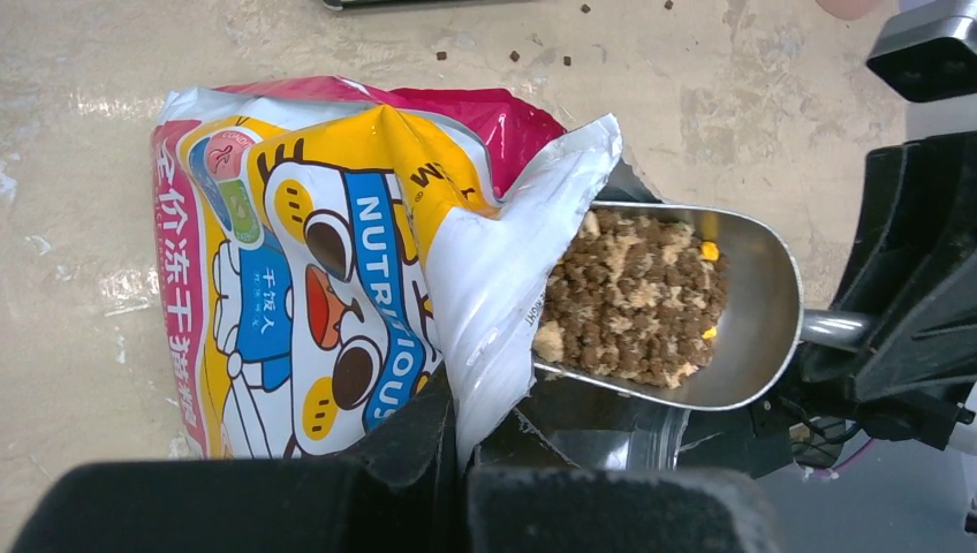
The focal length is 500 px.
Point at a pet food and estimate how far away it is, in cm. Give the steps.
Pixel: (634, 301)
Opposite edges: (617, 376), (655, 216)
Span in the image = sqrt((655 - 617)^2 + (376 - 216)^2) = 164 px
Actual span ≈ 6.8 cm
Distance = focal length * actual span / span in the image = 500 * 6.8 / 164 = 20.7 cm
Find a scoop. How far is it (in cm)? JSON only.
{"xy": [754, 311], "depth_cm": 21.6}
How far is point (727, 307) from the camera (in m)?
0.220
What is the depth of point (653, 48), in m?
0.502
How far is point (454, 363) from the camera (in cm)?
9.9
